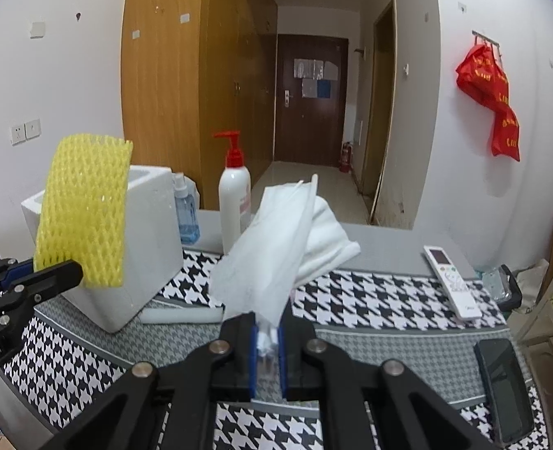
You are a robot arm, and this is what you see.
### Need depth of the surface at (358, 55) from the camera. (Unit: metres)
About 2.92 m

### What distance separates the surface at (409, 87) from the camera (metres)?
About 1.31 m

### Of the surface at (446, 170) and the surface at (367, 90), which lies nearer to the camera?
The surface at (446, 170)

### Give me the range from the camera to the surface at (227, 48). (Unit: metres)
About 1.47 m

